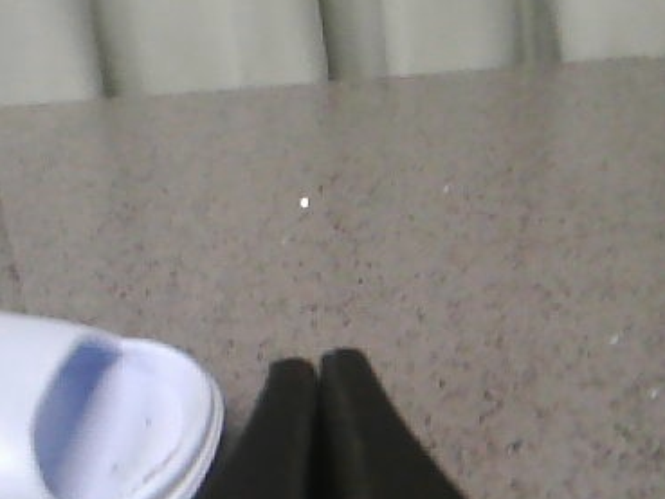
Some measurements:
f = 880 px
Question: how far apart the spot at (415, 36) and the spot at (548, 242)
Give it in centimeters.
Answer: approximately 26.7 centimeters

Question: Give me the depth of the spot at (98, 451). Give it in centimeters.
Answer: approximately 27.3 centimeters

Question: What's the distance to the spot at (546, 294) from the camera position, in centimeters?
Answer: approximately 35.8 centimeters

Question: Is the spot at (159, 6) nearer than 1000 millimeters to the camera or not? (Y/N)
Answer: Y

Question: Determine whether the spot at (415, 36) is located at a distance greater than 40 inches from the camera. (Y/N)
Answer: N

